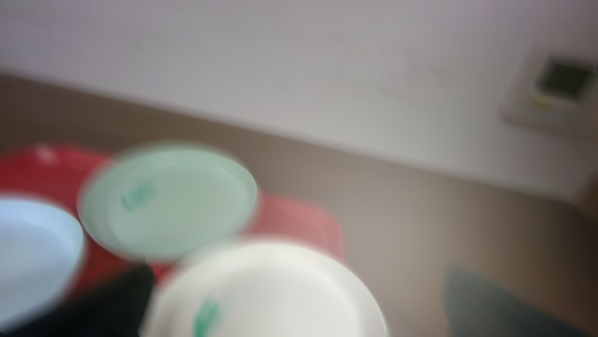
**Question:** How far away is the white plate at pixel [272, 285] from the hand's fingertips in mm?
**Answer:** around 205 mm

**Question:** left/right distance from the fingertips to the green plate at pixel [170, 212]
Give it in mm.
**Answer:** left: 147 mm

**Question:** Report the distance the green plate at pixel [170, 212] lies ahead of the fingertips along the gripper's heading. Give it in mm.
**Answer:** around 224 mm

